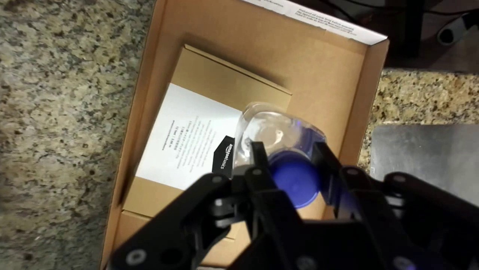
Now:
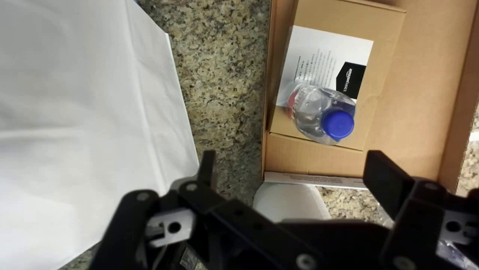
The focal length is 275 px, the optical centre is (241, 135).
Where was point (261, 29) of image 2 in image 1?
[133, 77]
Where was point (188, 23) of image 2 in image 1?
[27, 48]
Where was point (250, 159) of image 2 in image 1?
[93, 239]
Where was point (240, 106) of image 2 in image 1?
[88, 168]
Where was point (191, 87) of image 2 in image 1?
[16, 133]
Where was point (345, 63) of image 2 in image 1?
[226, 137]
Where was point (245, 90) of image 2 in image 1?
[99, 148]
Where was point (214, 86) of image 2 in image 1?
[54, 137]
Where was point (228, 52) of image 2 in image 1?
[83, 96]
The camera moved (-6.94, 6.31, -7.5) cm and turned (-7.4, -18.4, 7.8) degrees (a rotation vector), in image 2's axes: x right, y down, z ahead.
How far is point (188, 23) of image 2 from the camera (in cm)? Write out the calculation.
Same point in image 1: (27, 48)
Lens distortion: small
With the camera's turn undone = (27, 48) rotated by (7.4, 18.4, -7.8) degrees = (128, 47)
Parallax in x = 128 - 188 = -60 px
Pixels from centre = 128 - 241 = -113 px
Depth = (focal length × move right - pixels from centre × move ahead) / parallax = (275 × (-6.94) - (-113) × (-7.5)) / (-60) = (-1908.5 - 847.5) / (-60) = -2756 / (-60) = 45.9 cm
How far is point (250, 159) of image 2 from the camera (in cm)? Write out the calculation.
Same point in image 1: (93, 239)
Lens distortion: small
With the camera's turn undone = (93, 239) rotated by (7.4, 18.4, -7.8) degrees = (207, 203)
Parallax in y = 203 - 159 = 44 px
Pixels from centre = 203 - 135 = 68 px
Depth = (focal length × move down - pixels from centre × move ahead) / parallax = (275 × 6.31 - 68 × (-7.5)) / 44 = (1735.25 - (-510)) / 44 = 2245.25 / 44 = 51.0 cm
